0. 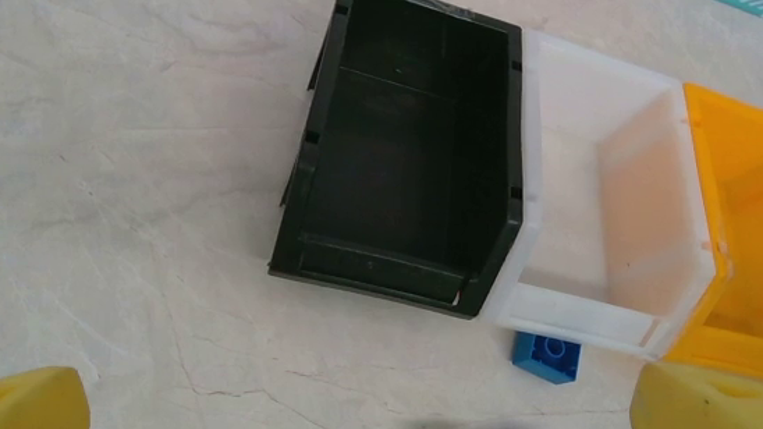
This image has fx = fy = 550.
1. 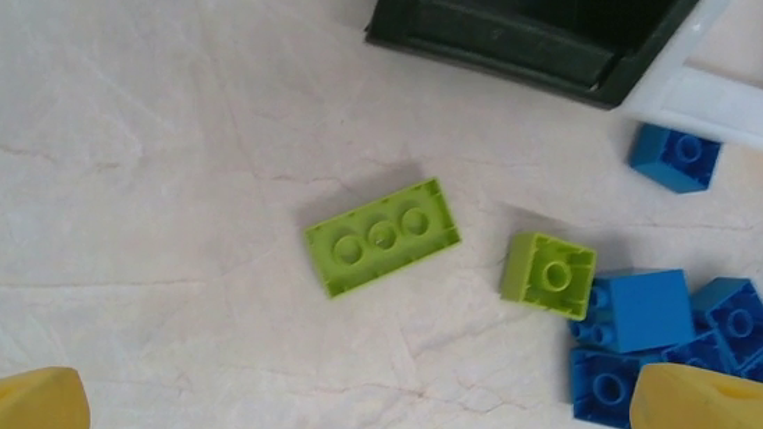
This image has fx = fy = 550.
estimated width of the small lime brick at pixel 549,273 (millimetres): 38
